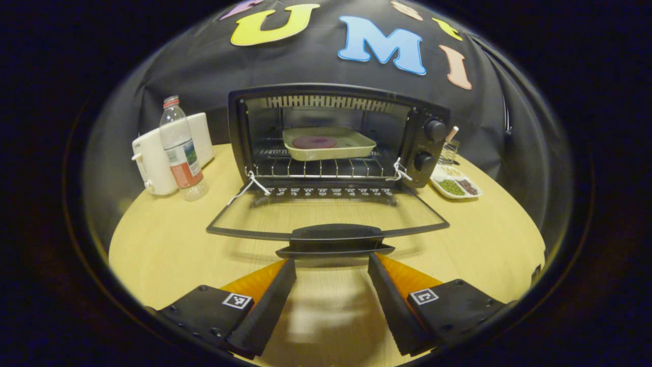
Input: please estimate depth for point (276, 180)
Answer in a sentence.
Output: Point (276, 180) has a depth from the camera of 27.3 cm.
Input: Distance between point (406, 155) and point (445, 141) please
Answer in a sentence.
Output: Point (445, 141) lies at a distance from point (406, 155) of about 25.5 cm.
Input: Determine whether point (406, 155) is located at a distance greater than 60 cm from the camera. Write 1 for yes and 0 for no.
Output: 0
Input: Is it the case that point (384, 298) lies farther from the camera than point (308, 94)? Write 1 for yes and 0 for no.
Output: 0
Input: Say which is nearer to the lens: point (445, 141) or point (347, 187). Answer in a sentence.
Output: From the camera's viewpoint, the closer of point (445, 141) and point (347, 187) is point (347, 187).
